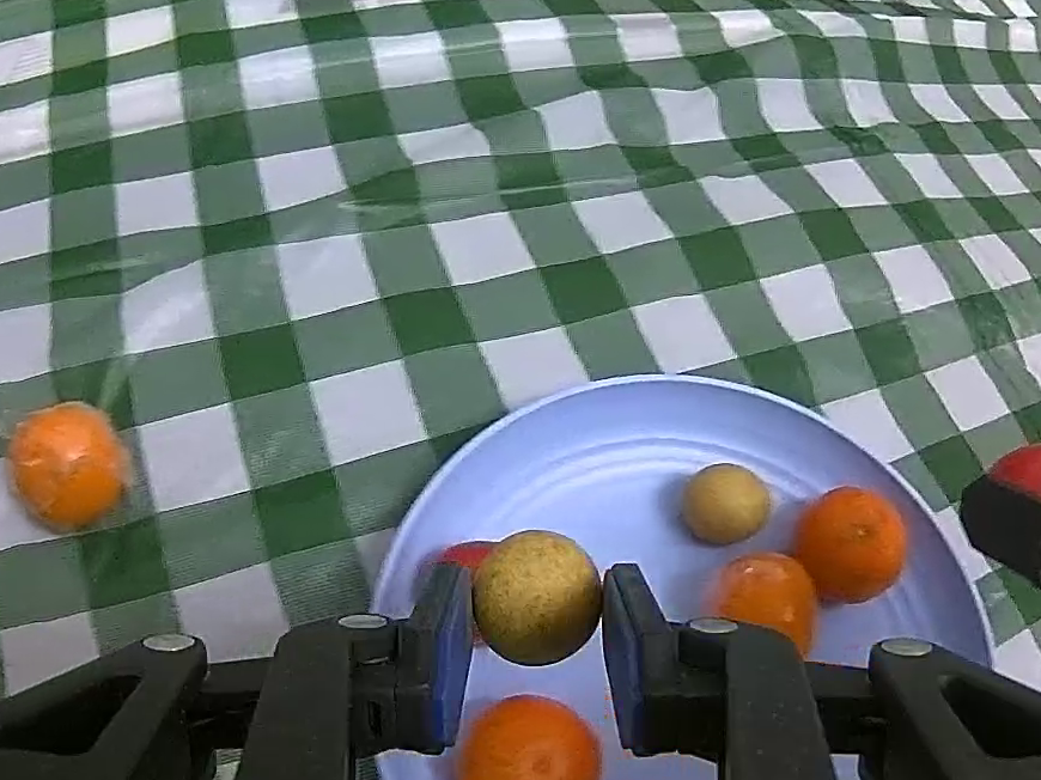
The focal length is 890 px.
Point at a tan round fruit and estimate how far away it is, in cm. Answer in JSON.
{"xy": [537, 597], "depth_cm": 14.0}
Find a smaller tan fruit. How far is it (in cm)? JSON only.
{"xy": [725, 501], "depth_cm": 27.7}
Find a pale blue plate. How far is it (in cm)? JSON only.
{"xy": [567, 433], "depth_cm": 28.6}
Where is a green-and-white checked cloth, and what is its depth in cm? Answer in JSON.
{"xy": [567, 50], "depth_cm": 40.9}
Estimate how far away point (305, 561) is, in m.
0.264
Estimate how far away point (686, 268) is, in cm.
35.3
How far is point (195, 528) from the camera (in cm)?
26.4
